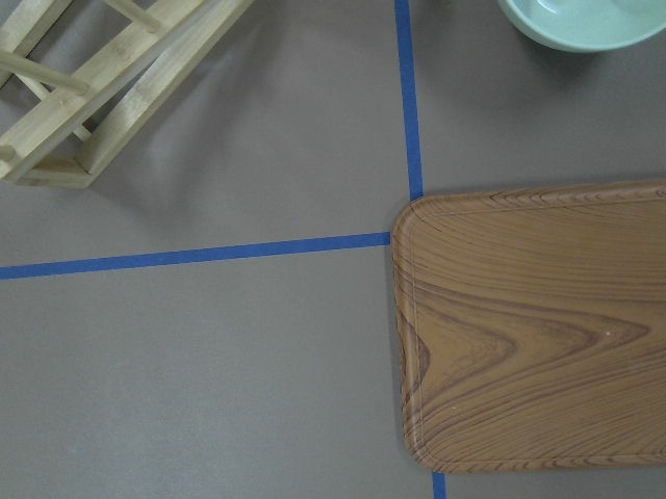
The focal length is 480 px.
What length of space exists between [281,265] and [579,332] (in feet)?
0.755

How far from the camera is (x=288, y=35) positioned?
362 millimetres

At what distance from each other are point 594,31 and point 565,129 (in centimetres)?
6.6

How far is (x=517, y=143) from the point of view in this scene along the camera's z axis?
0.358 m

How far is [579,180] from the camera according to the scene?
1.173 feet

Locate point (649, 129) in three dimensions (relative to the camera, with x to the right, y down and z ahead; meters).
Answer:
(0.229, -0.089, 0.349)

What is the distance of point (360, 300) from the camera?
38.1 cm

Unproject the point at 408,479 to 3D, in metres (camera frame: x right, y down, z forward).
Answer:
(0.061, 0.185, 0.393)

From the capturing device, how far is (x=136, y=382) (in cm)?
40.3

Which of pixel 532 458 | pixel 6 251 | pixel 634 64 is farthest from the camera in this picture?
pixel 6 251

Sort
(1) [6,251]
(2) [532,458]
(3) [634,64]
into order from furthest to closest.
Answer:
1. (1) [6,251]
2. (2) [532,458]
3. (3) [634,64]

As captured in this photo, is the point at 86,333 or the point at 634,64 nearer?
the point at 634,64

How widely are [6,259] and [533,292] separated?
1.380ft

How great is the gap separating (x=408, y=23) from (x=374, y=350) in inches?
9.80

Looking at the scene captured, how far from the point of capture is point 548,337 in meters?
0.362

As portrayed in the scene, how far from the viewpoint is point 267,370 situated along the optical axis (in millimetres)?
393

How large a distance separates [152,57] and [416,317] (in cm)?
25.7

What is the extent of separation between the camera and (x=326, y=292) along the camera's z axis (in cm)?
38.2

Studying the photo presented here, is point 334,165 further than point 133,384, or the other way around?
point 133,384

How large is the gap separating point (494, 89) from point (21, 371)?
44.6 centimetres

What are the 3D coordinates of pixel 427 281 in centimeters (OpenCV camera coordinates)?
(7.0, 2.2, 36.3)

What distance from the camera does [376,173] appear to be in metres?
0.369
